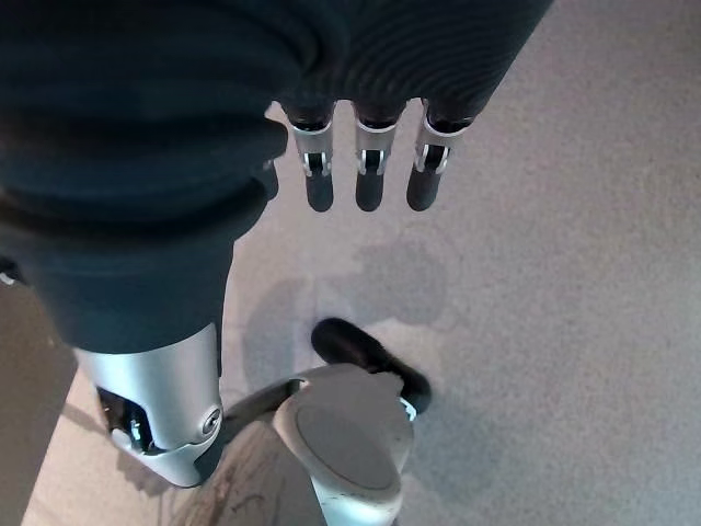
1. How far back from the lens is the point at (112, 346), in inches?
Somewhere near 3.3 in.
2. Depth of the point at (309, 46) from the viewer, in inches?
2.6 in.
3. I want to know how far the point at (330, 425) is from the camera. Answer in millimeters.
224 mm or so.
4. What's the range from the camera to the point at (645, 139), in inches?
Maybe 19.4 in.
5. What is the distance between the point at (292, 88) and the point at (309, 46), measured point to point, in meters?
About 0.008 m, straight-line.
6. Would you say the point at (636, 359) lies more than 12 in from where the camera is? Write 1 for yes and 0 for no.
1
